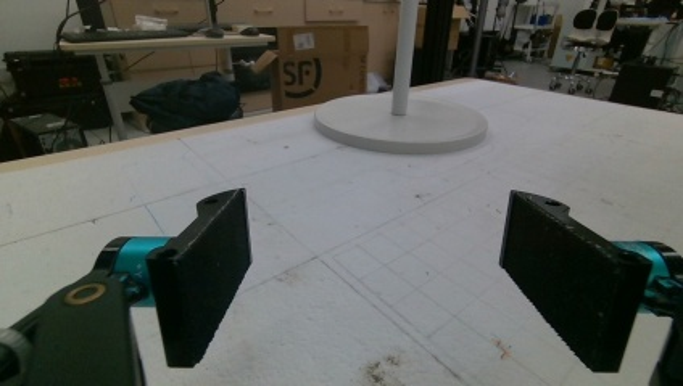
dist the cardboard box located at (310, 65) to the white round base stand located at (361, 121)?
163.5 cm
